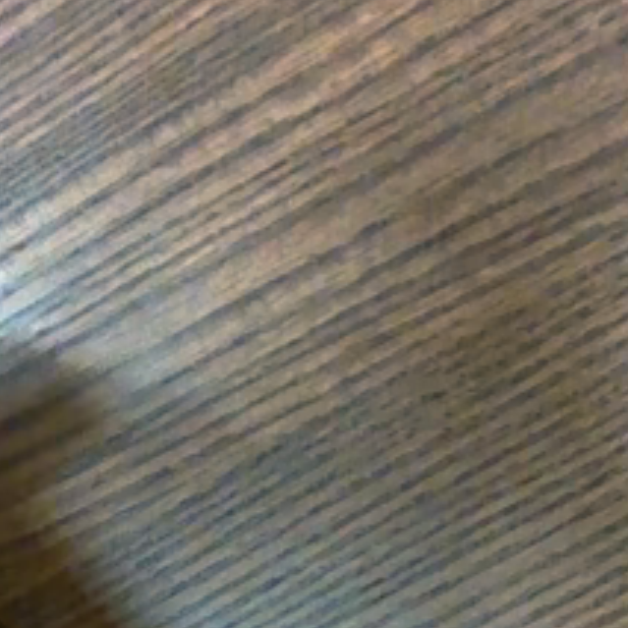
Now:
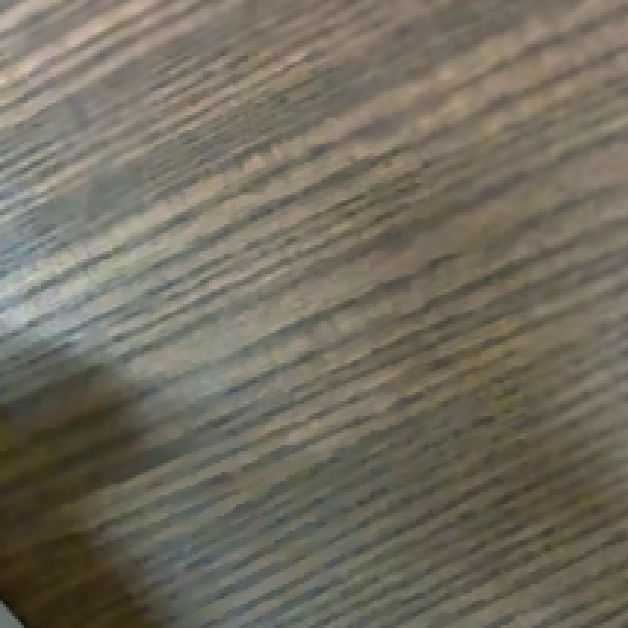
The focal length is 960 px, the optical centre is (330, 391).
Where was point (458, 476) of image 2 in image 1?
[411, 456]
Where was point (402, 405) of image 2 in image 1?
[346, 385]
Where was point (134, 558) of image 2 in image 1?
[83, 559]
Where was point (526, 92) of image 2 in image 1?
[454, 32]
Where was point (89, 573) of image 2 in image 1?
[42, 576]
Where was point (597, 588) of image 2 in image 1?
[565, 564]
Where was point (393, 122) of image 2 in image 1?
[311, 77]
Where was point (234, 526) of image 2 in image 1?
[182, 520]
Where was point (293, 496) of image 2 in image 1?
[239, 487]
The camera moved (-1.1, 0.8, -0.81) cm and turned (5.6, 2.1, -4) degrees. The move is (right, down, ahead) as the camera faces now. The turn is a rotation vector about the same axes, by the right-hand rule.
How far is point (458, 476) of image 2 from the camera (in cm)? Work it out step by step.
In image 1: (411, 456)
Lens distortion: small
Without the rotation = (411, 456) rotated by (-5.6, -2.1, 4) degrees = (368, 555)
Parallax in x = 368 − 458 = -90 px
Pixels from centre = 368 − 330 = 38 px
Depth = (focal length × move right − pixels from centre × move ahead) / parallax = (960 × (-1.1) − 38 × (-0.81)) / (-90) = (-1056 − (-30.78)) / (-90) = -1025.22 / (-90) = 11.4 cm
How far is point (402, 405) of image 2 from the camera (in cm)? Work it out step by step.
In image 1: (346, 385)
Lens distortion: small
Without the rotation = (346, 385) rotated by (-5.6, -2.1, 4) degrees = (308, 479)
Parallax in x = 308 − 402 = -94 px
Pixels from centre = 308 − 330 = -22 px
Depth = (focal length × move right − pixels from centre × move ahead) / parallax = (960 × (-1.1) − (-22) × (-0.81)) / (-94) = (-1056 − 17.82) / (-94) = -1073.82 / (-94) = 11.4 cm
